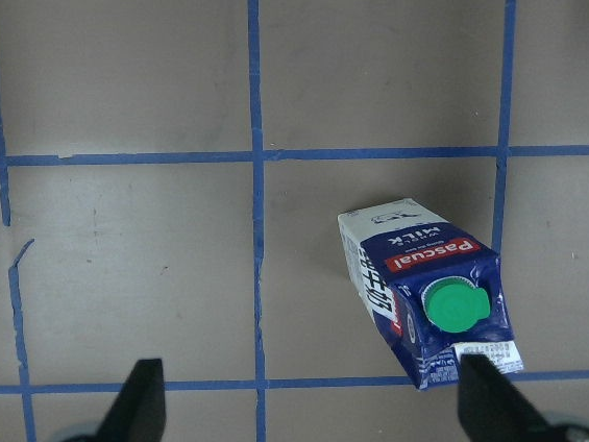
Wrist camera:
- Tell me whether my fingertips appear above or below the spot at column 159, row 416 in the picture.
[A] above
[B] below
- A
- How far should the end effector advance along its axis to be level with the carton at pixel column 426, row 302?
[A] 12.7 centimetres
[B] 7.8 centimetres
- A
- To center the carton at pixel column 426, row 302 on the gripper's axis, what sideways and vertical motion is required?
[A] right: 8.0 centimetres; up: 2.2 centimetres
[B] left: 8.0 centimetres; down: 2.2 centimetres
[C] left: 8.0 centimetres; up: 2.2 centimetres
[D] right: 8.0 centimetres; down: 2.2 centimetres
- D
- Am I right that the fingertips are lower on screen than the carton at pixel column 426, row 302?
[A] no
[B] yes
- B
